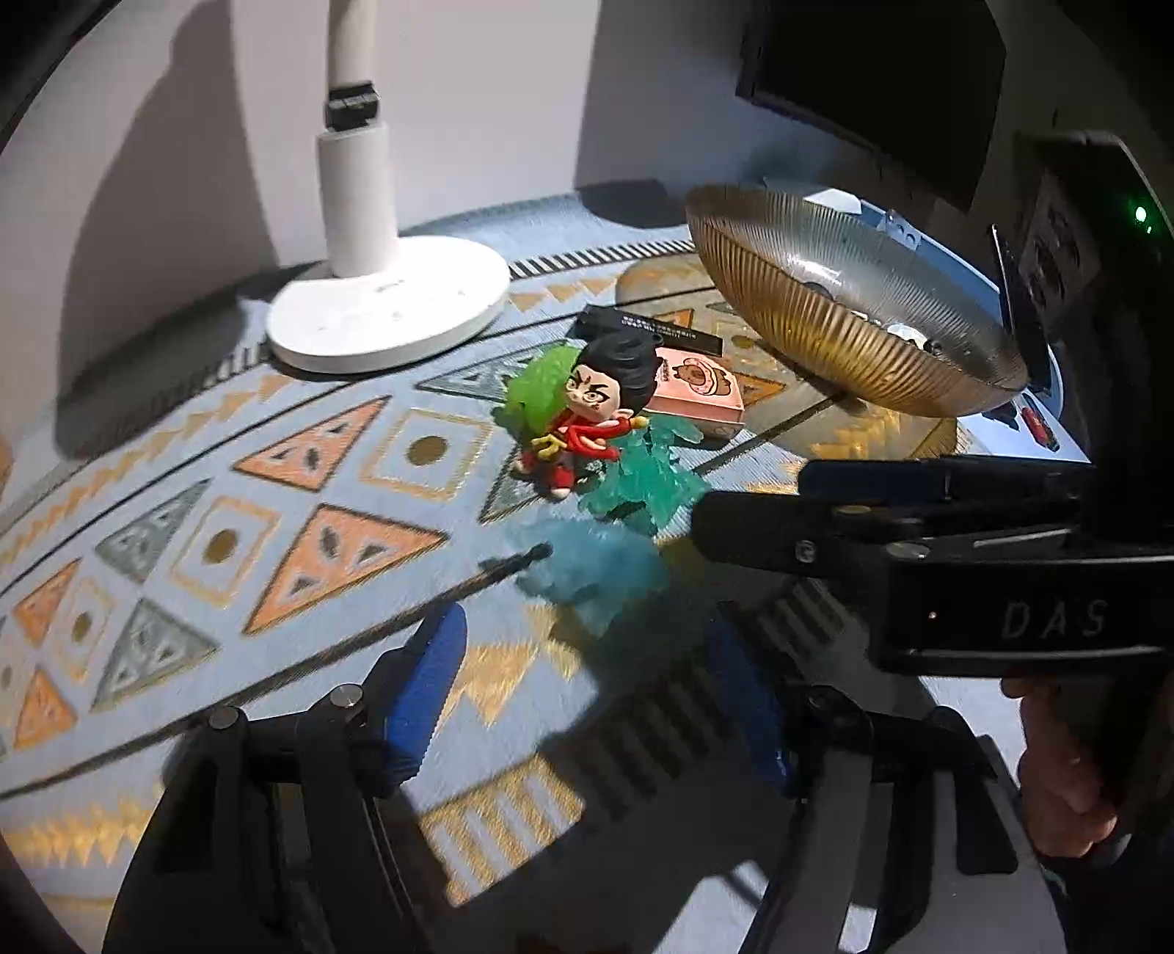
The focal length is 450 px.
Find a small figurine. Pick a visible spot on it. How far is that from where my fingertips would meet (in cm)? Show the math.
Where the fingertips would meet: pixel (581, 608), depth ≈ 13.1 cm
Small figurine: pixel (609, 385), depth ≈ 15.5 cm
Forward = object depth − fingertip depth = 15.5 − 13.1 = 2.4 cm
Right of the fingertips ≈ 1.0 cm
Down from the fingertips ≈ -7.1 cm
Total distance = √(forward² + right² + down²) = √(2.4² + 1.0² + (-7.1)²) = 7.6 cm
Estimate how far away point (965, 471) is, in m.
0.110
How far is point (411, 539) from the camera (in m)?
0.153
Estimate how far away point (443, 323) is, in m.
0.212
